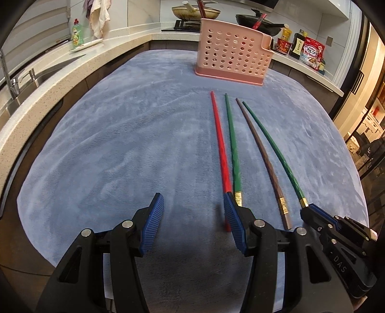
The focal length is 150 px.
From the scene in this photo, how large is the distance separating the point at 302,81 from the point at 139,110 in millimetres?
959

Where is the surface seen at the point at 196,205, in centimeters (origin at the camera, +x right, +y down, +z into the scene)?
(0.4, 4.8, 14.0)

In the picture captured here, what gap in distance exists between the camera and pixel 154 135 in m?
0.187

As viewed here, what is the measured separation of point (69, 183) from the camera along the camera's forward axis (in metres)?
0.132

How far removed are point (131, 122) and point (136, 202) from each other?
118 millimetres

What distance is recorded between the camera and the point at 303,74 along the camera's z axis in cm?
60.0

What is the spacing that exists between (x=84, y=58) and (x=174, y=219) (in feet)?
1.604

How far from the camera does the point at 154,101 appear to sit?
0.233 meters

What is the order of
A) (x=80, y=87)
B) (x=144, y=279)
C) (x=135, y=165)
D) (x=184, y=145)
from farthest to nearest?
(x=80, y=87)
(x=184, y=145)
(x=135, y=165)
(x=144, y=279)

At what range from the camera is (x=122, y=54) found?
15.62 inches

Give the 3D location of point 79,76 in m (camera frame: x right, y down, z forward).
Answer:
(-0.279, -0.195, 0.242)

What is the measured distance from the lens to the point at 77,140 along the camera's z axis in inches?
6.60

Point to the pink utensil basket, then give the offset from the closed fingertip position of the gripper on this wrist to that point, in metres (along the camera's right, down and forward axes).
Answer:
[232,60], offset (0.093, -0.256, 0.151)

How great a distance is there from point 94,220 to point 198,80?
1.048 feet

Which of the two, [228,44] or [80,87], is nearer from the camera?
[228,44]

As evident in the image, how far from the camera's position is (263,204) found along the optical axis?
0.480ft

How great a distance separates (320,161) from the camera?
0.652 feet

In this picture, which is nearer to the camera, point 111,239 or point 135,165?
point 111,239
